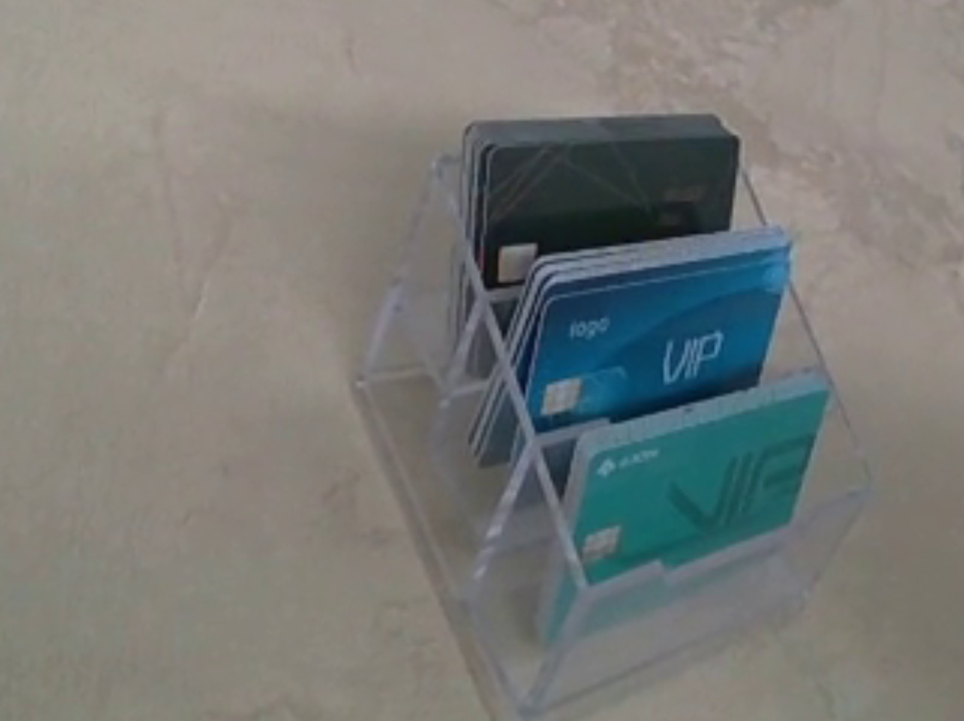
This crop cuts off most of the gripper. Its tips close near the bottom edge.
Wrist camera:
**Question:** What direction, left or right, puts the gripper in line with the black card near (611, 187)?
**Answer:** Right

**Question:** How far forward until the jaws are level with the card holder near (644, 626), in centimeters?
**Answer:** 14.3 cm

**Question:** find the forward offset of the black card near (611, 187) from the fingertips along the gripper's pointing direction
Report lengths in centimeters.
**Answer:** 19.8 cm

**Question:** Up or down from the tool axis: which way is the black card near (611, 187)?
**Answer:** Down

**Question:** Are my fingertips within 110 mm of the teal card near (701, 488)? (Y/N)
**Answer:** N

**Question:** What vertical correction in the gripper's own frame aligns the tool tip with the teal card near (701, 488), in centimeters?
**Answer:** Down by 10.2 cm

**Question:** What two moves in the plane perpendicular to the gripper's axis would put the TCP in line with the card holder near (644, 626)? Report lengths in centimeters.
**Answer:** Right by 2.7 cm; down by 12.8 cm

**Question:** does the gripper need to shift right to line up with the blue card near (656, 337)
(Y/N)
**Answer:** Y

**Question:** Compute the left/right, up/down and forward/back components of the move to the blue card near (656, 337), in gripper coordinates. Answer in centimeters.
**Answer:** Right by 3.0 cm; down by 6.9 cm; forward by 17.9 cm

